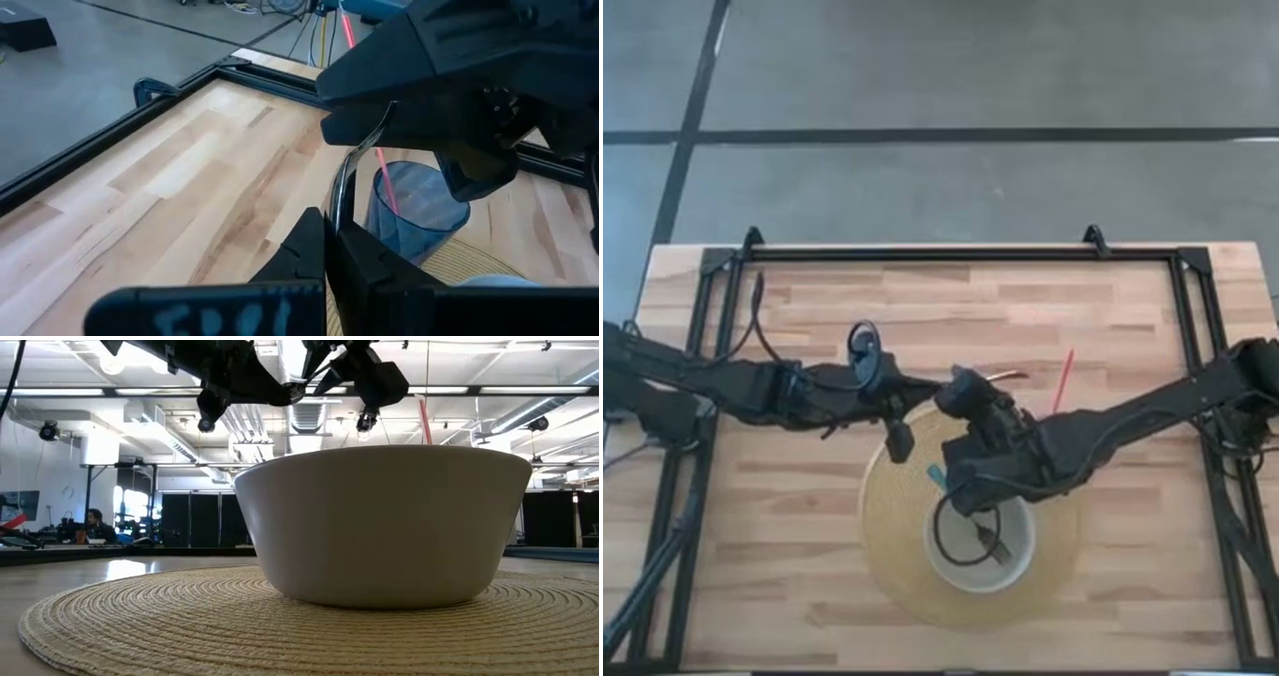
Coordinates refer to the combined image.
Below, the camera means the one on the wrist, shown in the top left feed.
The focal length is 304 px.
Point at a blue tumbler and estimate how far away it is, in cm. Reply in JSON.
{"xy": [418, 207], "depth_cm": 32.0}
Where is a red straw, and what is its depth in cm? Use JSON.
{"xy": [390, 194], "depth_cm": 29.9}
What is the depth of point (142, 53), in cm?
257.0
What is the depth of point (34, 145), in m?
1.599
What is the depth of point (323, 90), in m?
0.100
